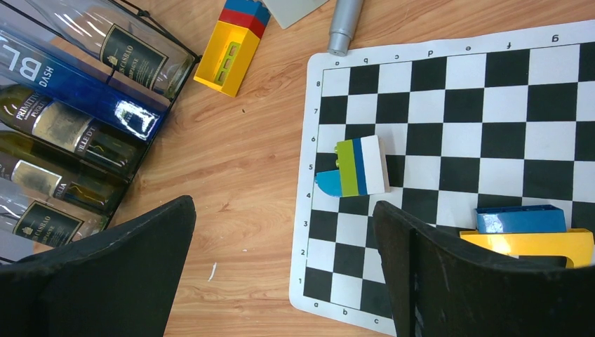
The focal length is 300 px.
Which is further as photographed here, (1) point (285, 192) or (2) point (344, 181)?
(1) point (285, 192)

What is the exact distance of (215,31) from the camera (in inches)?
17.87

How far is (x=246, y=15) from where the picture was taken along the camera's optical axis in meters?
0.427

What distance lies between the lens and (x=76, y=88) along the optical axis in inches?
17.32

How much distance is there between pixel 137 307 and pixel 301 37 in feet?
1.311

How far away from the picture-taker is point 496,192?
299 mm

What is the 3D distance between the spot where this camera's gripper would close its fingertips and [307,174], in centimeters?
24.9

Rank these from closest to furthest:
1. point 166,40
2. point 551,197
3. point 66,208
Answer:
1. point 551,197
2. point 166,40
3. point 66,208

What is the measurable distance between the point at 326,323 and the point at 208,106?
363 mm

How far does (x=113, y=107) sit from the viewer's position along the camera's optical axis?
0.462 meters

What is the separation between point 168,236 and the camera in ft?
0.389

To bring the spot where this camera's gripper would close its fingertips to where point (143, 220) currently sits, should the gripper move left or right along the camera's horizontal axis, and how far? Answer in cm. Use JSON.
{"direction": "left", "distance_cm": 4.9}

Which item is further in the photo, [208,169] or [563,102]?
[208,169]

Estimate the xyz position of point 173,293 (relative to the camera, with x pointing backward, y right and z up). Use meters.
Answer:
(-0.125, -0.051, -0.053)

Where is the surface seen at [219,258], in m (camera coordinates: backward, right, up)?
(-0.454, -0.113, -0.139)

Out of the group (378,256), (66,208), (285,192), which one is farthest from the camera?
(66,208)

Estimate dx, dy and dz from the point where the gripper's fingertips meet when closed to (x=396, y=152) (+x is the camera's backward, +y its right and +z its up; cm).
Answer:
(-19.9, 12.4, 3.5)

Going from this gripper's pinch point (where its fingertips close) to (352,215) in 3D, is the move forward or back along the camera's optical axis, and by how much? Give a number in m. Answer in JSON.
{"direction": "forward", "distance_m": 0.216}

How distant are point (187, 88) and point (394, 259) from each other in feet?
1.600

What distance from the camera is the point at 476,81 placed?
12.43 inches

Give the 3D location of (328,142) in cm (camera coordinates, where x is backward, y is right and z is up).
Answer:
(-38.8, 4.4, 3.2)

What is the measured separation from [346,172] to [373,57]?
5.86 inches

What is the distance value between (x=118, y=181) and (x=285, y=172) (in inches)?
12.59

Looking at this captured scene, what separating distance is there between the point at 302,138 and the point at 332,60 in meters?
0.109

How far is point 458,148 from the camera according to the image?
31.8 cm

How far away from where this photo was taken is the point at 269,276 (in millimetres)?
412

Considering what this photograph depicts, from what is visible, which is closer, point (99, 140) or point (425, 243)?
point (425, 243)
